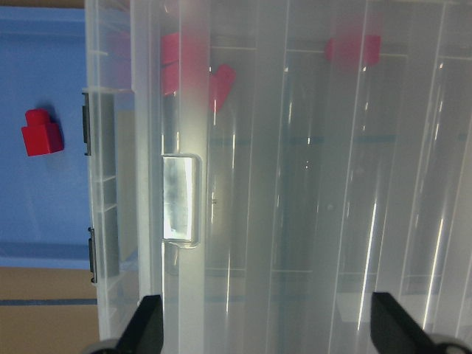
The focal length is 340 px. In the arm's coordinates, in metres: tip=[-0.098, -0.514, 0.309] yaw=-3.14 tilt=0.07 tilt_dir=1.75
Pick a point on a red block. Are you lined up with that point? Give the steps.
Red block: at (41, 134)
Going straight down, the gripper lands at: (245, 178)
Error right in the picture: about -0.252 m
Error up in the picture: about 0.066 m
Picture right, in the arm's axes = (cos(yaw), sin(yaw)) = (cos(-3.14), sin(-3.14)) = (-1.000, -0.002)
Picture up, in the arm's axes = (-sin(yaw), cos(yaw)) = (0.002, -1.000)
Move = error right * picture right + error up * picture up = -0.252 * (-1.000, -0.002) + 0.066 * (0.002, -1.000) = (0.252, -0.065) m
Target = tip + move = (-0.098, -0.514) + (0.252, -0.065) = (0.154, -0.579) m
Distance to move = sqrt(0.252^2 + (-0.065)^2) = 0.260 m
Lined up (within 0.02 m)? 0.260 >= 0.02, so no
